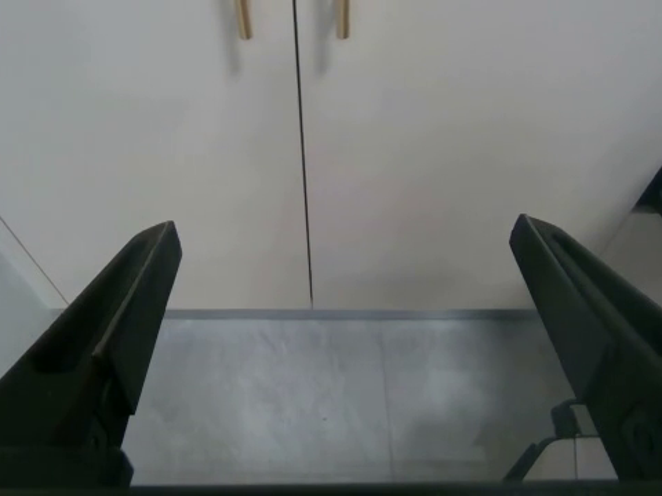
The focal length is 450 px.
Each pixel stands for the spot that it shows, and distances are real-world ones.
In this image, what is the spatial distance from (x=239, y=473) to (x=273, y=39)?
0.656 meters

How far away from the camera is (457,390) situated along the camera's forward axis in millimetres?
826

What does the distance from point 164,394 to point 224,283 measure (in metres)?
0.270

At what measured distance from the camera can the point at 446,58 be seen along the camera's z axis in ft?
1.441

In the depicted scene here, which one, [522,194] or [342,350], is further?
[342,350]

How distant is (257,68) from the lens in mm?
447

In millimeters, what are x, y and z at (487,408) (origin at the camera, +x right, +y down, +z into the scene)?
(277, 285, 802)

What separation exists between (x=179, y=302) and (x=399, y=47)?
0.555 meters

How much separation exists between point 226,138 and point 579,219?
1.556ft

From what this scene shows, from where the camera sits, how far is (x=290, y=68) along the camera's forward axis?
44.7 centimetres

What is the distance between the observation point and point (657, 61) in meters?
0.444

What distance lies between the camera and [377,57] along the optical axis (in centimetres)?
43.8

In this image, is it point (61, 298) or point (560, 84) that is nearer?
point (560, 84)

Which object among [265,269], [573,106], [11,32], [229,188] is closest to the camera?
[11,32]

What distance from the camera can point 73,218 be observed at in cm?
61.7

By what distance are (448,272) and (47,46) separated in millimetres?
588

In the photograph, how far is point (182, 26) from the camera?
0.414m

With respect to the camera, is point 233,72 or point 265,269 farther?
point 265,269

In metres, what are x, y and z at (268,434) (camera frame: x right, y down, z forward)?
(-0.109, 0.327, 0.778)

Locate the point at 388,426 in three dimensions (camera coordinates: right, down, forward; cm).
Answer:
(10.0, 31.2, 78.4)

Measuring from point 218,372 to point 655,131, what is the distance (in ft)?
2.515

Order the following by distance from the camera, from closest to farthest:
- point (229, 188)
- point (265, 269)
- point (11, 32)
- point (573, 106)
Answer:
point (11, 32) < point (573, 106) < point (229, 188) < point (265, 269)

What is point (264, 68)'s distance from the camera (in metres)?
0.447
